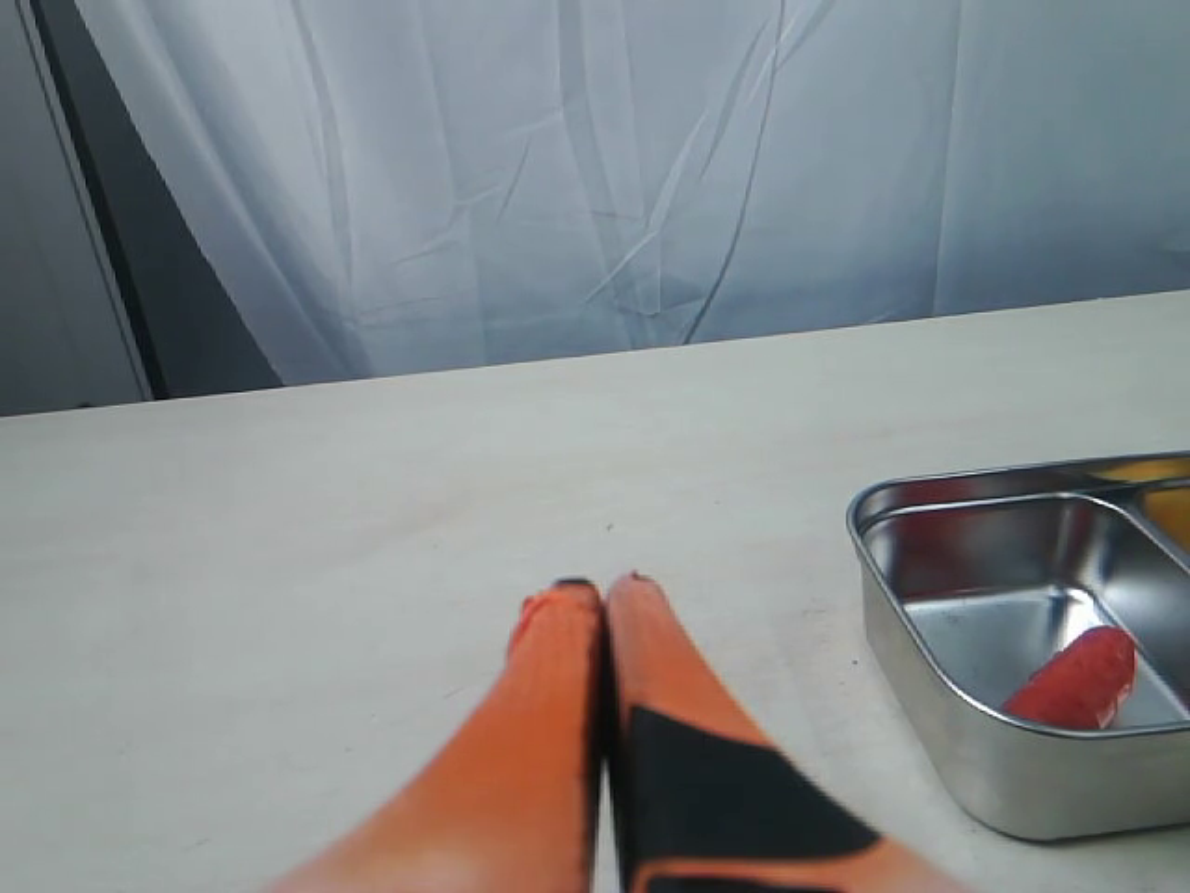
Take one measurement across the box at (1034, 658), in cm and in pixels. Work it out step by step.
Real span ≈ 15.9 cm
Opposite edges: (1015, 468), (1053, 842)
Span in the image = sqrt((1053 - 1015)^2 + (842 - 468)^2) = 376 px
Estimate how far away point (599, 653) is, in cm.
9.7
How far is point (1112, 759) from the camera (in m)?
0.284
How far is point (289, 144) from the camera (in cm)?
71.0
